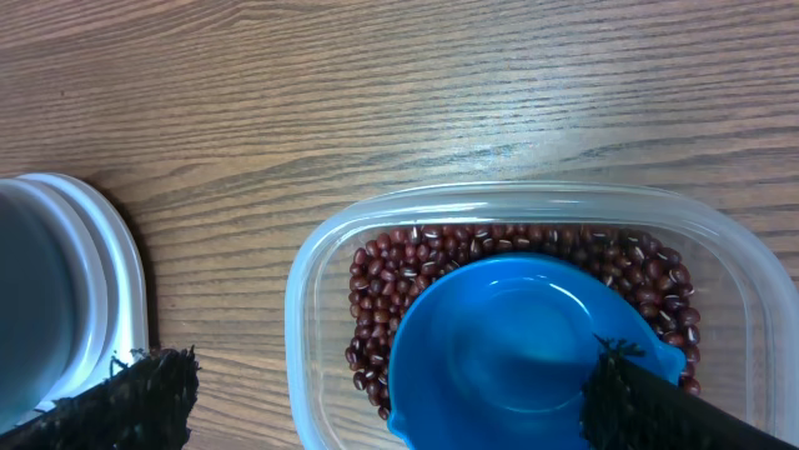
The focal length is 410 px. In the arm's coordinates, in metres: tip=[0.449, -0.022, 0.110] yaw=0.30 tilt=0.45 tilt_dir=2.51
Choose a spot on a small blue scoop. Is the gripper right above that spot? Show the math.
Small blue scoop: pixel (497, 349)
Going straight down, the gripper lands at: (434, 314)
Gap right in the picture ≈ 0.022 m
Gap up in the picture ≈ -0.015 m
Picture right, in the arm's axes = (cos(yaw), sin(yaw)) = (cos(0.30), sin(0.30)) = (0.955, 0.296)
Picture up, in the arm's axes = (-sin(yaw), cos(yaw)) = (-0.296, 0.955)
Move = gap right × picture right + gap up × picture up = 0.022 × (0.955, 0.296) + (-0.015) × (-0.296, 0.955) = (0.025, -0.008) m
Goal = tip + move = (0.449, -0.022) + (0.025, -0.008) = (0.474, -0.030) m
Length of the move = √(0.025² + (-0.008)²) = 0.026 m
Lined up (within 0.02 m)? 0.026 ≥ 0.02, so no
